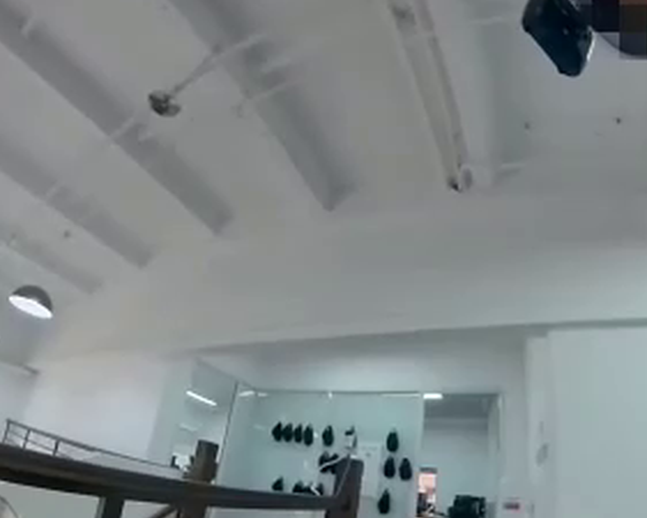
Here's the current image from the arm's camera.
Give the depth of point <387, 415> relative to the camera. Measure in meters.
Estimated at 3.884 meters.
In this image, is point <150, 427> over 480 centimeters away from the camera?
Nope
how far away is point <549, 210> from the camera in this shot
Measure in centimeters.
I'd say 243.3 centimeters.
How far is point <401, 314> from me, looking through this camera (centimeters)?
Roughly 242.1 centimeters from the viewpoint.
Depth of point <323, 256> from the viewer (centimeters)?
Depth: 312.3 centimeters.
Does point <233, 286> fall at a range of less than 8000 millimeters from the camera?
Yep
